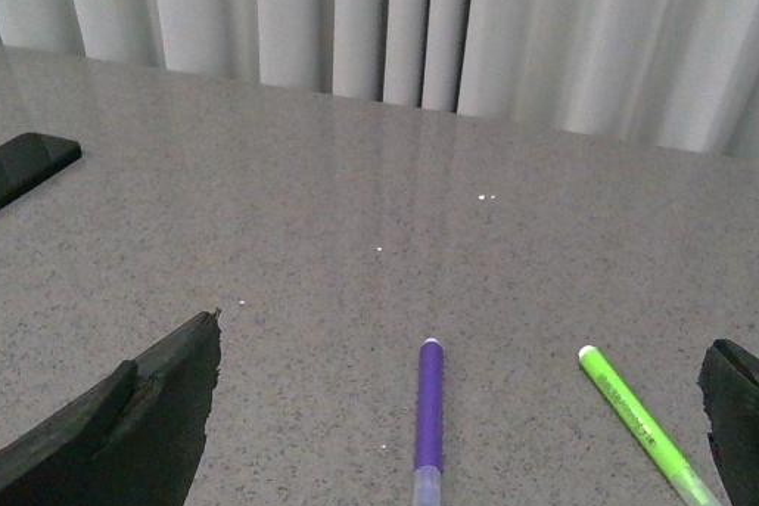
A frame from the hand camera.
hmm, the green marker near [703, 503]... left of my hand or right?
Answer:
Right
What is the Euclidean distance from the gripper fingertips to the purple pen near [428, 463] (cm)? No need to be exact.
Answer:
25 cm
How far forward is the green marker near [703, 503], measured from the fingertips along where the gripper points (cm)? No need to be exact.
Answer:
12 cm
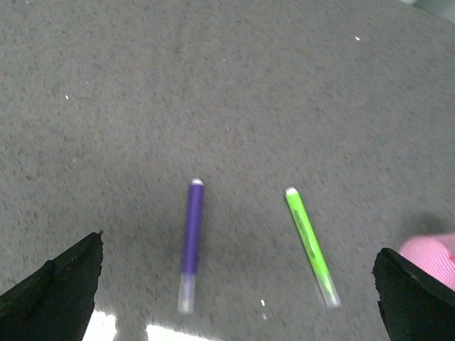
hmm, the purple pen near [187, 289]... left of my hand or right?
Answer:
Left
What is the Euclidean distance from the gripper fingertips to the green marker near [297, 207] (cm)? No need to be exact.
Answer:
28 cm
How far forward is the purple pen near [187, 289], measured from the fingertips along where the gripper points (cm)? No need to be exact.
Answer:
15 cm
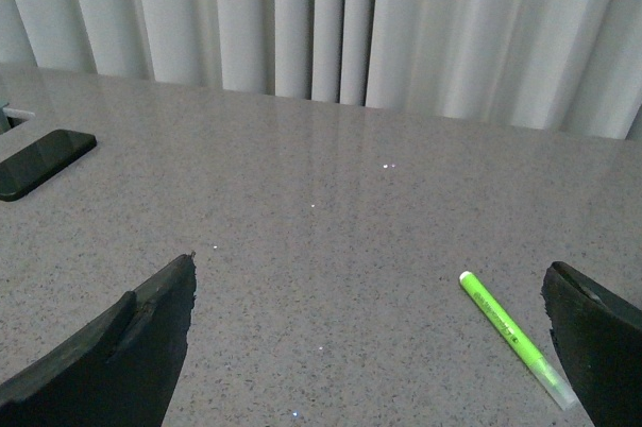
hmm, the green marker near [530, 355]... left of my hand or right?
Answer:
Right
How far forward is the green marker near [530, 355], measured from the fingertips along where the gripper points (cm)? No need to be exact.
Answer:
14 cm
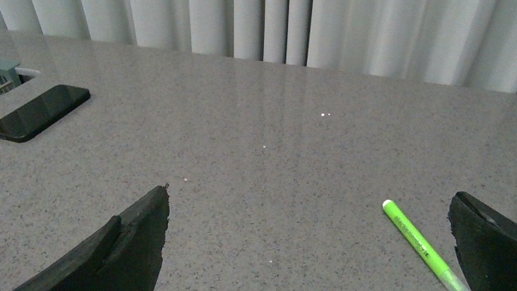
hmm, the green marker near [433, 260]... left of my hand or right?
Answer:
Right
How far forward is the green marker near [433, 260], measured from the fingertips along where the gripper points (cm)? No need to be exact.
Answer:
15 cm
